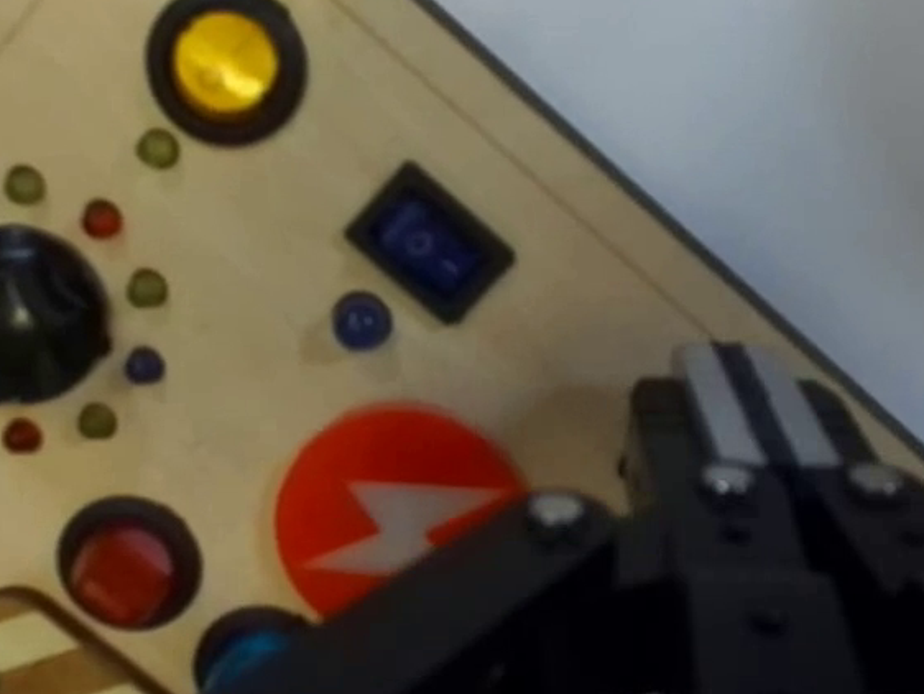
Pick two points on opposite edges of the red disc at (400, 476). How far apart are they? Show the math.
Physical size ≈ 3.5 cm
Endpoints: (280, 551), (474, 431)
Size in the image = √((474 - 280)² + (551 - 431)²) = 228 px
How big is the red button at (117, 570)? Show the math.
Physical size ≈ 1.6 cm
Endpoints: (78, 548), (168, 599)
Size in the image = √((168 - 78)² + (599 - 548)²) = 103 px
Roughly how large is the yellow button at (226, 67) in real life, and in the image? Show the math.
Physical size ≈ 1.5 cm
Endpoints: (226, 12), (226, 119)
Size in the image = 119 - 12 = 107 px
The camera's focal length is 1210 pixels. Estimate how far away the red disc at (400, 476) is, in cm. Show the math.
Depth = focal length · physical size / size in the image = 1210 · 3.5 / 228 = 18.6 cm
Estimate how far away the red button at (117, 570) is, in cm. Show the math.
Depth = focal length · physical size / size in the image = 1210 · 1.6 / 103 = 18.8 cm
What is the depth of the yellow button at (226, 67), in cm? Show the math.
Depth = focal length · physical size / size in the image = 1210 · 1.5 / 107 = 17.0 cm
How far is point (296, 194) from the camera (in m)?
0.17
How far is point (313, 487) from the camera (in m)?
0.18
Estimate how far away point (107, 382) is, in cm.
18.1
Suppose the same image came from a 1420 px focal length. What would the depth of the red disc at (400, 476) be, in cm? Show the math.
Depth = focal length · physical size / size in the image = 1420 · 3.5 / 228 = 21.8 cm
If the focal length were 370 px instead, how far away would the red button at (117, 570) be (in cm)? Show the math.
Depth = focal length · physical size / size in the image = 370 · 1.6 / 103 = 5.7 cm
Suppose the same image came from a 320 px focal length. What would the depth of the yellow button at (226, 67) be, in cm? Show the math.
Depth = focal length · physical size / size in the image = 320 · 1.5 / 107 = 4.5 cm
